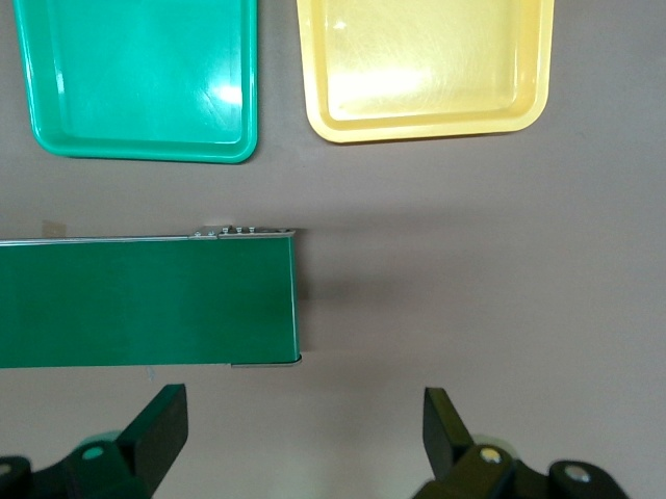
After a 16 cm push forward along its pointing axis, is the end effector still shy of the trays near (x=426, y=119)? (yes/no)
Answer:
yes
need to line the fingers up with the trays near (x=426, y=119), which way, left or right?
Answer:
Going by the photo, right.
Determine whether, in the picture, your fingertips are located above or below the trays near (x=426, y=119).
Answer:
In the picture, the fingertips are below the trays near (x=426, y=119).
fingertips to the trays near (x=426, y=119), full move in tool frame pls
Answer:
The gripper should go 11.8 cm to the right, 17.6 cm up and 31.8 cm forward.
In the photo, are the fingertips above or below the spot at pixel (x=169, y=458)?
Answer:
The fingertips appear above the spot at pixel (x=169, y=458) in the photo.
